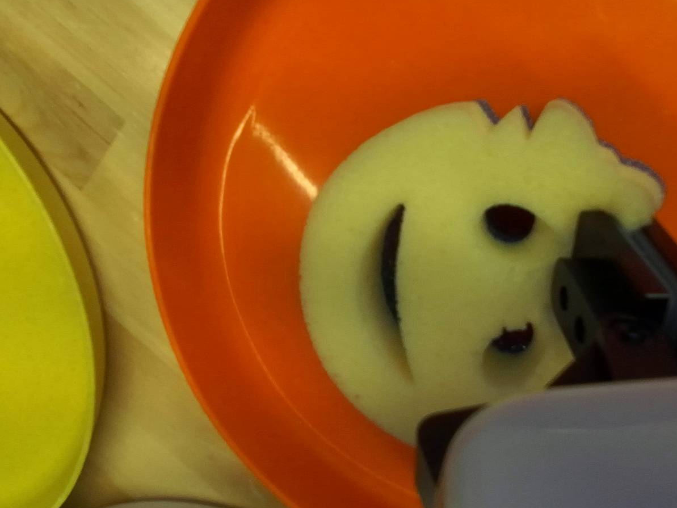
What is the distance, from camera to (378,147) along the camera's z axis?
0.165 metres

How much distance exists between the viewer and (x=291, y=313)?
0.226 metres

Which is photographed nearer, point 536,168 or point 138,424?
point 536,168

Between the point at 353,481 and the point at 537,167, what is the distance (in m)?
0.152

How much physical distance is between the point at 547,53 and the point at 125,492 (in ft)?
0.840

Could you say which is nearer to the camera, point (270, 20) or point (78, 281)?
point (270, 20)

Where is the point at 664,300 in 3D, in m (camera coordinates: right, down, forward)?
(0.063, 0.009, 0.112)

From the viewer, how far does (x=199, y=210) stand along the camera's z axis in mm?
213

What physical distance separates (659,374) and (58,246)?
0.639ft

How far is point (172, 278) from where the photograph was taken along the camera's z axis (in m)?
0.212

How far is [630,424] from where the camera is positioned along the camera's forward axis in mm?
71

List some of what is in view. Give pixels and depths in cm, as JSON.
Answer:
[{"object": "smiley sponge", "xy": [419, 179], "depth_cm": 16.1}]

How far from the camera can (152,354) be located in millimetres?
255

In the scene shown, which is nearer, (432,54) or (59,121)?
(432,54)

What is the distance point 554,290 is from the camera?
5.87 inches

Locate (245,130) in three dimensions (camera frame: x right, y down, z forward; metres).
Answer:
(-0.031, -0.042, 0.208)

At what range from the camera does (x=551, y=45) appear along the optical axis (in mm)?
178
